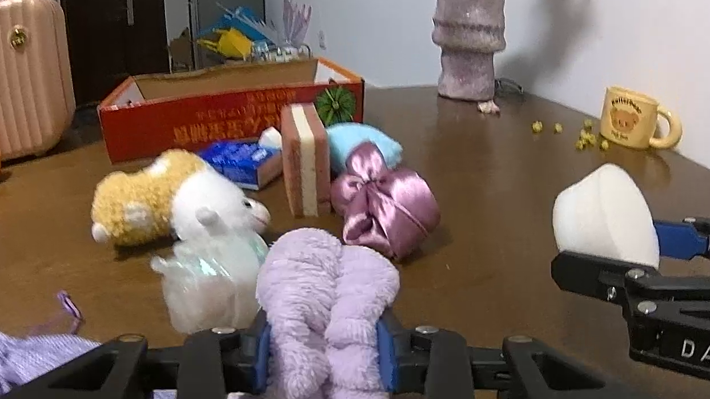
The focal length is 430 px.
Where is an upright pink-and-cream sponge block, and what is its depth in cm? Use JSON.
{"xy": [307, 160], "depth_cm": 33.2}
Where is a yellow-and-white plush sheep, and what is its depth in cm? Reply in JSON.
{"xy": [175, 200], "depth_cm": 29.5}
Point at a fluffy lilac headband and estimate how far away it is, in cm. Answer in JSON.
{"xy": [329, 300], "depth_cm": 13.9}
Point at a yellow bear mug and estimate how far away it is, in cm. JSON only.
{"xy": [632, 117], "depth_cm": 51.0}
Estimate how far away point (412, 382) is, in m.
0.100
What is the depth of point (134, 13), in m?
4.013
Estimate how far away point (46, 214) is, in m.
0.365
